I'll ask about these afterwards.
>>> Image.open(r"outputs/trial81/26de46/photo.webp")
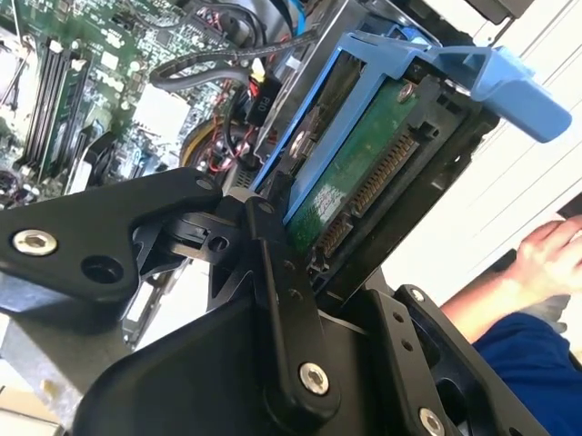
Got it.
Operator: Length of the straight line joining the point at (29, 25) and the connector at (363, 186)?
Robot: My estimate is 37.1 cm.
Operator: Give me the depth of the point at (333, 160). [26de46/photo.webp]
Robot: 12.2 cm, roughly.
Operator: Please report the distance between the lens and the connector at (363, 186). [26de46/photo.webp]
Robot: Roughly 10.3 cm from the viewpoint.
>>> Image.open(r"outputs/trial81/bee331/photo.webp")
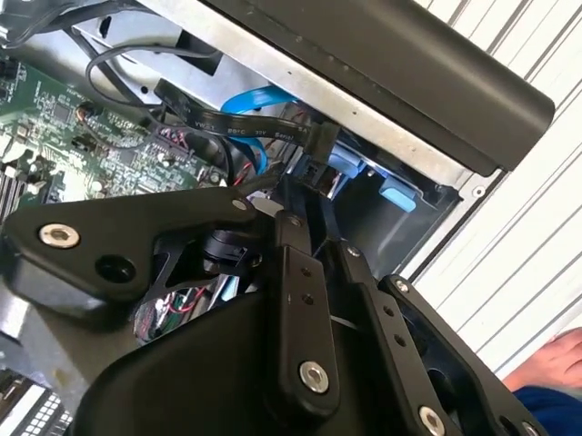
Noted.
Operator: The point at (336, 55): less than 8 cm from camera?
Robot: No
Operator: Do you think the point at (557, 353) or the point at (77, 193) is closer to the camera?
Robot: The point at (77, 193), by the look of it.
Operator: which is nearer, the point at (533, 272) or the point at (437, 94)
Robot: Pretty sure it's the point at (437, 94).
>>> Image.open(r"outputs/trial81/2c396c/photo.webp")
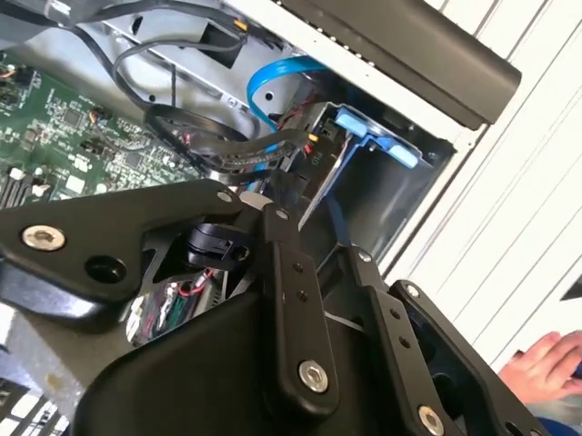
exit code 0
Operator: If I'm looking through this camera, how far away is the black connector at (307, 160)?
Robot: The black connector at (307, 160) sits about 19.4 cm away.
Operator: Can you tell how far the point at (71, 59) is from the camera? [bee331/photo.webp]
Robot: Depth: 28.2 cm.
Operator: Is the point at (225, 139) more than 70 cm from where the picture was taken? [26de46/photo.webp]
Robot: No
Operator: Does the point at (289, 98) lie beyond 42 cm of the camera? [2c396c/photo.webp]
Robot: No
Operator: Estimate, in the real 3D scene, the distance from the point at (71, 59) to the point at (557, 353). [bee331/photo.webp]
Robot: About 68.6 cm, straight-line.
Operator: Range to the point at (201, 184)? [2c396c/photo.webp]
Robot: Close to 11.6 cm.
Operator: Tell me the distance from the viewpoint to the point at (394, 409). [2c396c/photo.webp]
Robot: Depth: 6.8 cm.
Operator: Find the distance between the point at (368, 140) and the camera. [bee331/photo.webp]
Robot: Roughly 14.1 cm.
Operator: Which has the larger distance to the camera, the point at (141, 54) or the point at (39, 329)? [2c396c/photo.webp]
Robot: The point at (141, 54), by depth.
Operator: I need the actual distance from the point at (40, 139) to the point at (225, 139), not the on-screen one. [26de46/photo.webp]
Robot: My estimate is 21.3 cm.
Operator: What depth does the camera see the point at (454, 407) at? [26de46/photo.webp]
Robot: Roughly 9.5 cm.
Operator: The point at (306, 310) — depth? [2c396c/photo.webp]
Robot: Depth: 8.1 cm.
